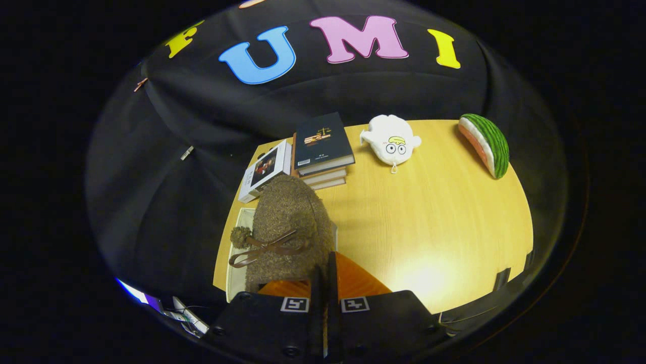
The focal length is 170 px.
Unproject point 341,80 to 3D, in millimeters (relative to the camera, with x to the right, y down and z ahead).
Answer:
(59, -521, 558)

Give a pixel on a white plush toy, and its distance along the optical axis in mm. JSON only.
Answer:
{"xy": [391, 139], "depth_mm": 449}

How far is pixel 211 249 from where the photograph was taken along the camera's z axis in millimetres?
785

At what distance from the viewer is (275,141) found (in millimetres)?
829

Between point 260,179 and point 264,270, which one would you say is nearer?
point 264,270

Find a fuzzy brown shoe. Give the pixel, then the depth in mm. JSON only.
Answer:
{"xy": [287, 223], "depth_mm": 135}

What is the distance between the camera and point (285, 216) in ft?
0.460

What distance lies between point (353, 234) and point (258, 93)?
769mm

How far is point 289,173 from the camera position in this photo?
1.634 feet

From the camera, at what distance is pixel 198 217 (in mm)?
772

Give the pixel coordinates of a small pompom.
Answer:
[240,236]

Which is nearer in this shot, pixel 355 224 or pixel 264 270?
pixel 264 270

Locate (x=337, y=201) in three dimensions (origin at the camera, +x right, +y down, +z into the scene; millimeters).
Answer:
(28, 46, 495)

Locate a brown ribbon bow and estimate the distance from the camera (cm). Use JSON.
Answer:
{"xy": [272, 246], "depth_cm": 11.8}

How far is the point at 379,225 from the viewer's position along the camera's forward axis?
1.356 ft

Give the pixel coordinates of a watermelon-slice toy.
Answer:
(486, 144)

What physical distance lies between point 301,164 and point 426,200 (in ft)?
1.227

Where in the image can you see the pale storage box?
(235, 262)

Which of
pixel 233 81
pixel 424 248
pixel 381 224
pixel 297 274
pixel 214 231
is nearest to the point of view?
pixel 297 274

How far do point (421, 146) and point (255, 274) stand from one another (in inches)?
24.48

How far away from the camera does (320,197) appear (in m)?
0.520

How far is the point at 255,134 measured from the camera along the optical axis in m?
0.802

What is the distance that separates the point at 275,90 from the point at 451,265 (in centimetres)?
95.8
